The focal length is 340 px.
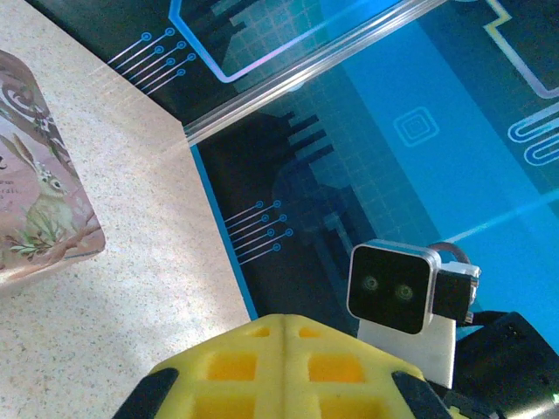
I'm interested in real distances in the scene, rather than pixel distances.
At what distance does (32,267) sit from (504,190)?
0.733 m

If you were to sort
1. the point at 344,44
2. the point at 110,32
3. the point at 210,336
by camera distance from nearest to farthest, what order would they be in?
the point at 210,336, the point at 110,32, the point at 344,44

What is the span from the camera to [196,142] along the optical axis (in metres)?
0.877

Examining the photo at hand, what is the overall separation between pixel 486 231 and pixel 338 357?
68.7 centimetres

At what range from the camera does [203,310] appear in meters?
0.531

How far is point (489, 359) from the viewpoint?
0.681ft

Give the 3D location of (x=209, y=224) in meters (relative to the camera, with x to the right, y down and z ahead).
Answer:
(-0.145, 0.033, 0.705)

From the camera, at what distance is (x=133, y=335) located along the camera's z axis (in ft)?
1.219

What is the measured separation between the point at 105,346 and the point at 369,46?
2.603ft

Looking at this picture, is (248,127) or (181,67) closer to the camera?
(181,67)

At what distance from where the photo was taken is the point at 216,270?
638 mm

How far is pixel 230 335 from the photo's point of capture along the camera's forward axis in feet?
0.253

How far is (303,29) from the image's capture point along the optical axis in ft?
2.408

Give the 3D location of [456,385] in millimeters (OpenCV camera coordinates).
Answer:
(110, 110, 209)

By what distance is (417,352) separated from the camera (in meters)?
0.171

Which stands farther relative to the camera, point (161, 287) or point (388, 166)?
point (388, 166)

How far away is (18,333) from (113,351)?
96 mm
